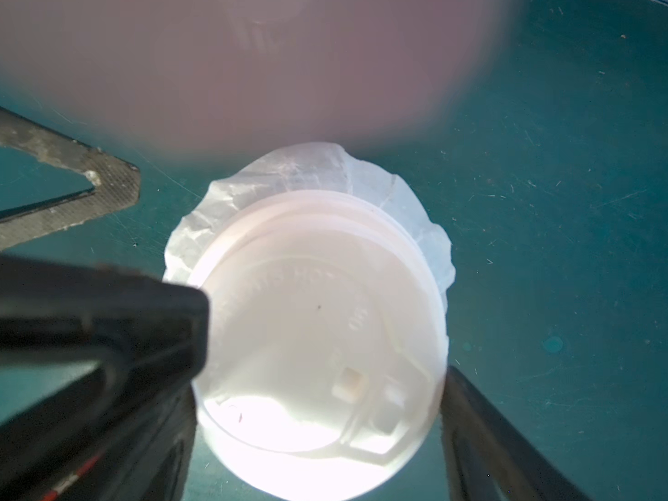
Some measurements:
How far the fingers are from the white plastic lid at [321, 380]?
That's about 0.011 m.

